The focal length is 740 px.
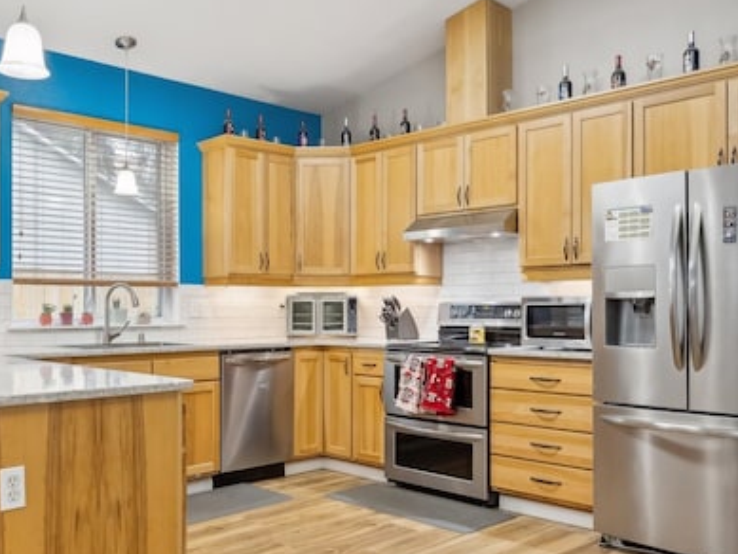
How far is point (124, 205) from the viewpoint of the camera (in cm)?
513

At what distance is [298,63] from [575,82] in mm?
1944

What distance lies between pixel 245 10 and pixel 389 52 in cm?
129

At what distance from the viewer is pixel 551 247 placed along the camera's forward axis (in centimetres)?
464

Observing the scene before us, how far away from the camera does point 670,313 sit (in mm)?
3543

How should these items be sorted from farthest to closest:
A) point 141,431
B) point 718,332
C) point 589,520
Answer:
point 589,520 → point 718,332 → point 141,431

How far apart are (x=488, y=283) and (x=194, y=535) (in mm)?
2635

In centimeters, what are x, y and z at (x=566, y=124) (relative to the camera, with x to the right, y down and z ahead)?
(115, -90, 461)

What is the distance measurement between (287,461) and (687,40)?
3643 mm

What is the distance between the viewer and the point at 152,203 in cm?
528

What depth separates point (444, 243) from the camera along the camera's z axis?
5.49 meters

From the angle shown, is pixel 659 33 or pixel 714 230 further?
pixel 659 33

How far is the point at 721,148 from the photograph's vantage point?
4.07 m

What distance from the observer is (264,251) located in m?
5.47

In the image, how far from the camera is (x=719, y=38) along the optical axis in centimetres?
452

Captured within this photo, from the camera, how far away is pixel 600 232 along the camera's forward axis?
3.84m

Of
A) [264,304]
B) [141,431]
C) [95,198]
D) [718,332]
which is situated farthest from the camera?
[264,304]

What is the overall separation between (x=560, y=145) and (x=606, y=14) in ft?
3.30

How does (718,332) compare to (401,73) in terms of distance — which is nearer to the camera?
(718,332)

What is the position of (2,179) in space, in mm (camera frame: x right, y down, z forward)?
(-2263, -609, 4415)

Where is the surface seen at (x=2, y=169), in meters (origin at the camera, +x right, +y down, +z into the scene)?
(-2.26, -0.67, 4.41)

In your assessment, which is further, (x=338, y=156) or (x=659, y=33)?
(x=338, y=156)

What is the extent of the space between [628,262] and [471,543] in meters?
1.59
